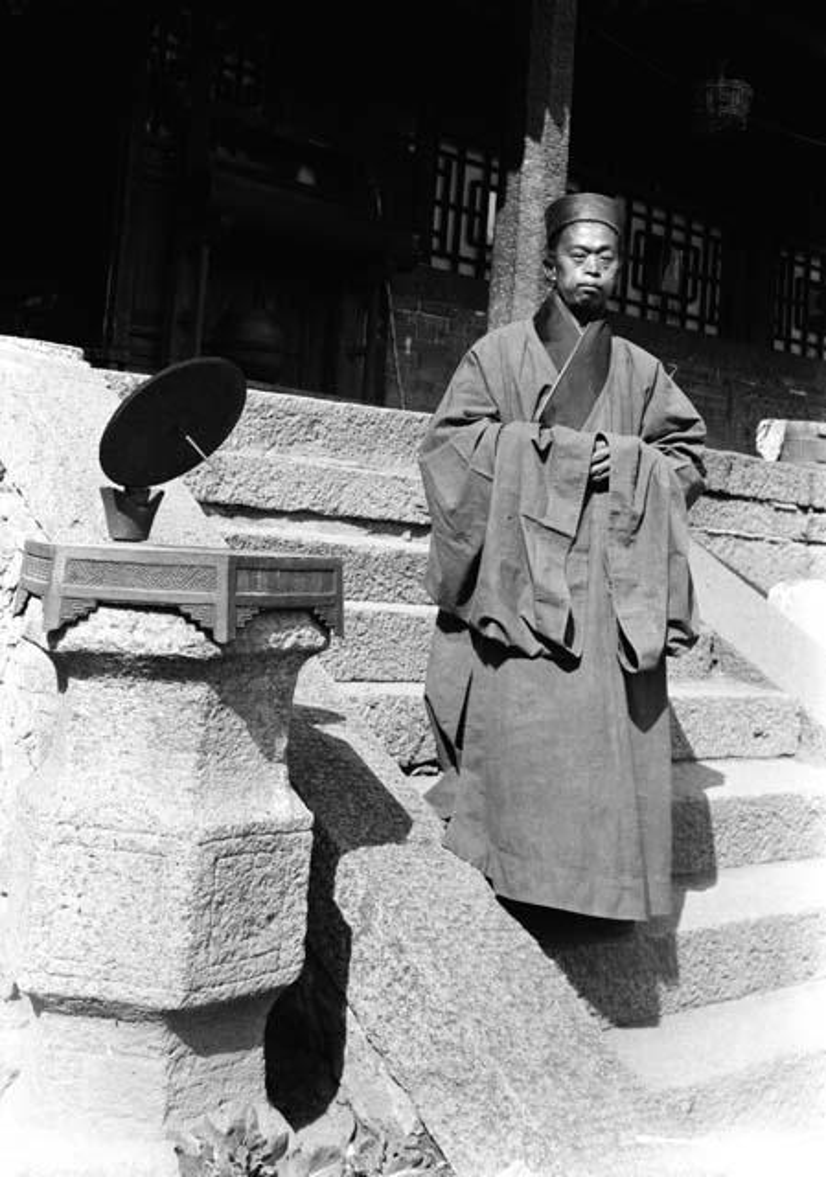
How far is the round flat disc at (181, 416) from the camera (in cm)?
274.8
